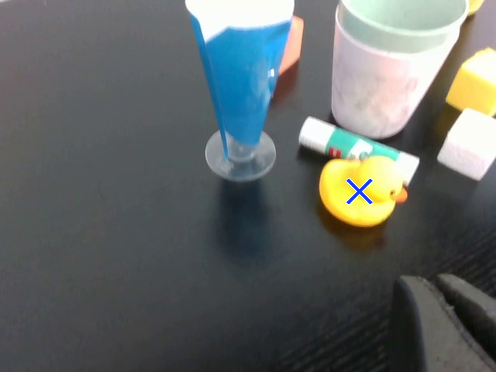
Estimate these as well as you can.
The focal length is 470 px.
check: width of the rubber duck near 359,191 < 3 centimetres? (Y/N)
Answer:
N
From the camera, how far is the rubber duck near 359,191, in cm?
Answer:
approximately 28.8 centimetres
